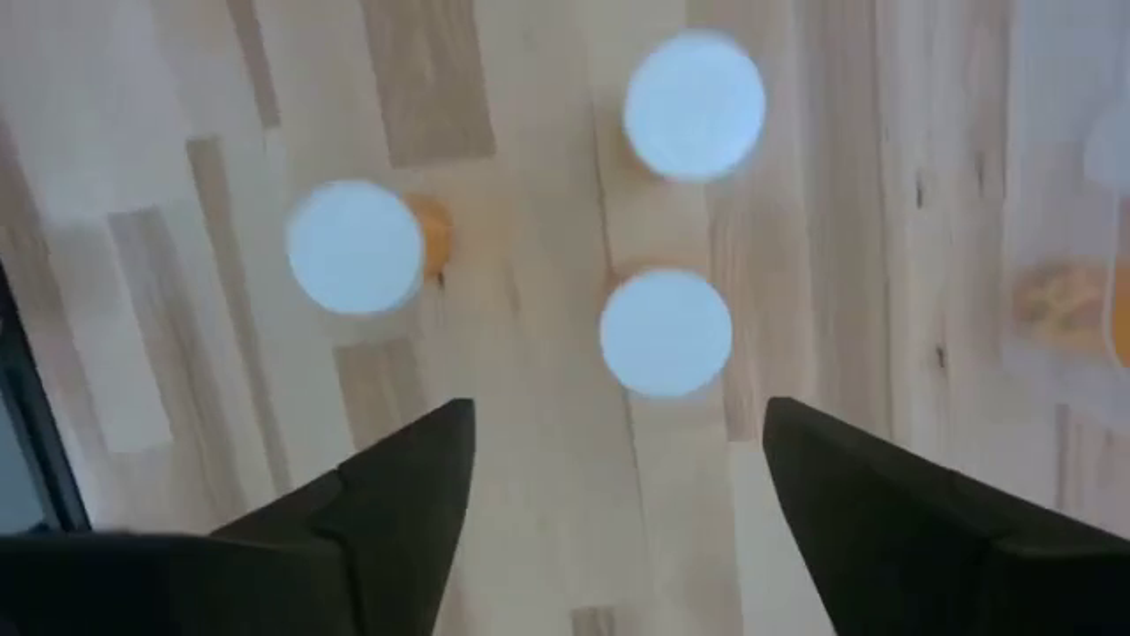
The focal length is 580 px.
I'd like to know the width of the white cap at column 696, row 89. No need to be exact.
2 inches, roughly.
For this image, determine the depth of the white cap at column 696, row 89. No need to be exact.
The camera is 7 inches from the white cap at column 696, row 89.
